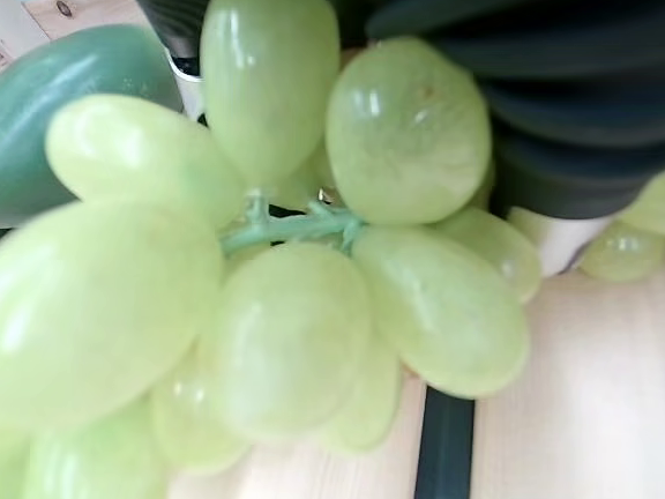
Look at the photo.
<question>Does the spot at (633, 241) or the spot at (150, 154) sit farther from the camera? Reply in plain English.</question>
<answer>Between the spot at (633, 241) and the spot at (150, 154), the one lying at greater depth is the spot at (633, 241).</answer>
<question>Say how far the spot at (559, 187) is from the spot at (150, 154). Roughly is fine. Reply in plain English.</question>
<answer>The 3D distance between the spot at (559, 187) and the spot at (150, 154) comes to 7 centimetres.</answer>
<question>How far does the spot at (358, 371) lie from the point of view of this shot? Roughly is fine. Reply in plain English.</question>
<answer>Relative to the camera, the spot at (358, 371) sits at a depth of 6 centimetres.</answer>
